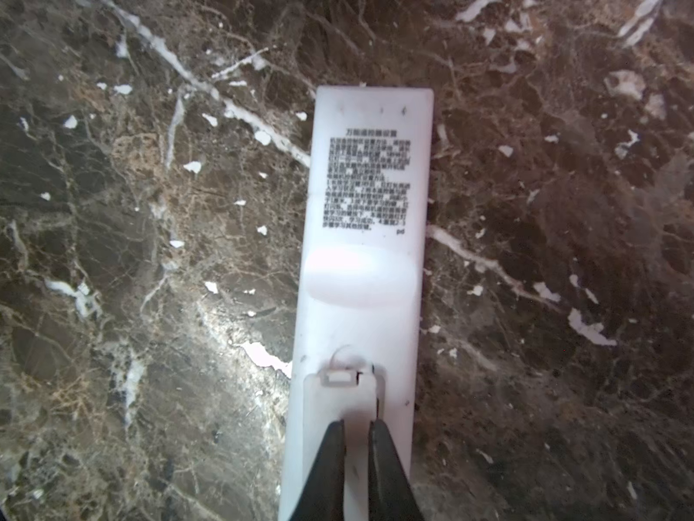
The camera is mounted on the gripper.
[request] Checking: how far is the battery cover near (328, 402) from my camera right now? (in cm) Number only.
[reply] 9.8
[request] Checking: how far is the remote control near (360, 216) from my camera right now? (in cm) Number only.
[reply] 11.3
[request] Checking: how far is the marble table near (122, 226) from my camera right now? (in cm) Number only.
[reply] 14.4
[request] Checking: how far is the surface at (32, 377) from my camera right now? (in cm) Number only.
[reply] 14.0
